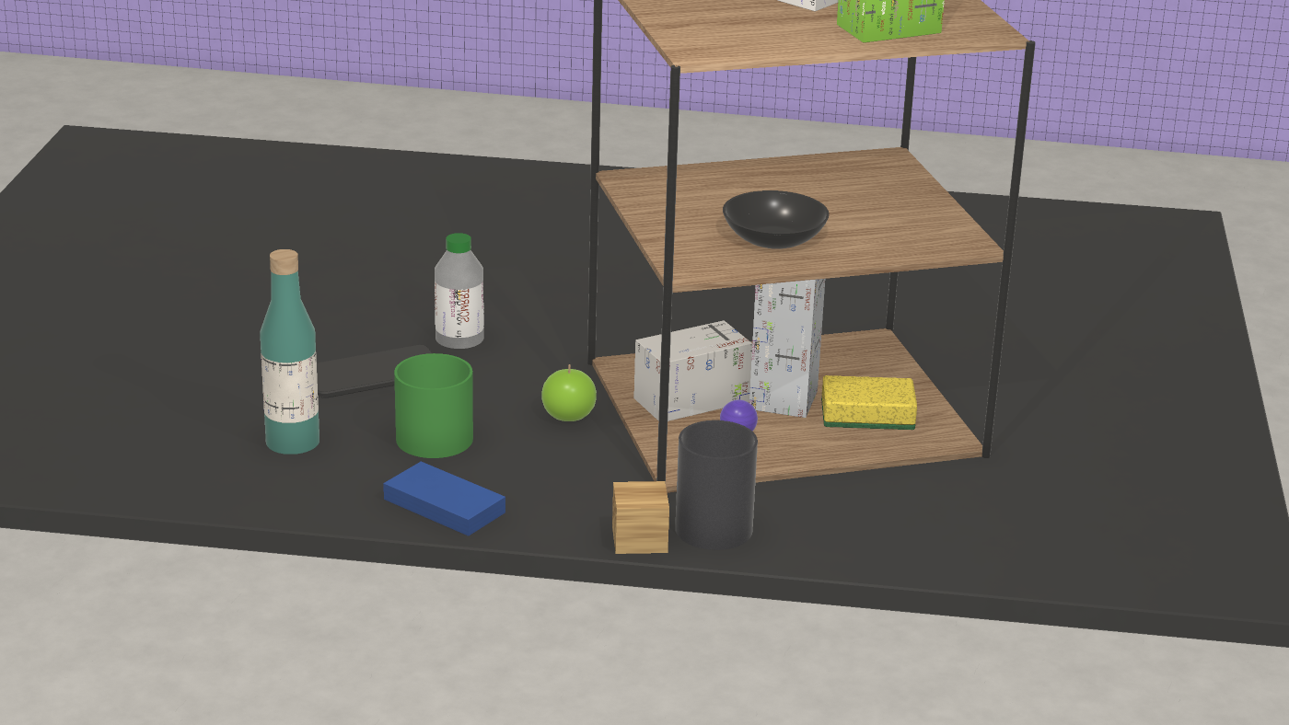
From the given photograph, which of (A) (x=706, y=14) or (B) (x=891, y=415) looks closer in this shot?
(A) (x=706, y=14)

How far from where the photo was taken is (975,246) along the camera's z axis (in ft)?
8.40

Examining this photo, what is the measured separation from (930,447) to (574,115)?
11.030 feet

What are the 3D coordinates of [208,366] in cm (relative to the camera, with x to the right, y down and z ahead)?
(-51.9, 0.5, 279.8)

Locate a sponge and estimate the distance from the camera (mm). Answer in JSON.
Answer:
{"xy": [868, 402], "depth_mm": 2679}

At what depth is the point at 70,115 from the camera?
5.81 metres

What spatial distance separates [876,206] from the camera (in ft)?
8.69

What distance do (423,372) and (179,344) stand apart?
1.202 feet

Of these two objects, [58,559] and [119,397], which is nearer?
[119,397]

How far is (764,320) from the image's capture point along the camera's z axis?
8.749ft

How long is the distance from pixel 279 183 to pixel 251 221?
0.432 feet

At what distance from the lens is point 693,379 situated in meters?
2.69

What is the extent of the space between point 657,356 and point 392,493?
35.2 cm

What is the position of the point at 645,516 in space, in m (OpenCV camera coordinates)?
(0.001, 0.160, 2.435)

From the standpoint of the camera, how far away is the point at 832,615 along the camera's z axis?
393.0 centimetres

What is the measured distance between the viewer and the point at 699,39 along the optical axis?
2410 millimetres

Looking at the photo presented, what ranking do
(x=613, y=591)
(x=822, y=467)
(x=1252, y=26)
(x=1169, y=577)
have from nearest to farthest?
(x=1169, y=577) → (x=822, y=467) → (x=613, y=591) → (x=1252, y=26)

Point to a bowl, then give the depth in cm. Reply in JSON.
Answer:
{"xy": [775, 218], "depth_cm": 259.2}

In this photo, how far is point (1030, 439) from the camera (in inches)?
106.09
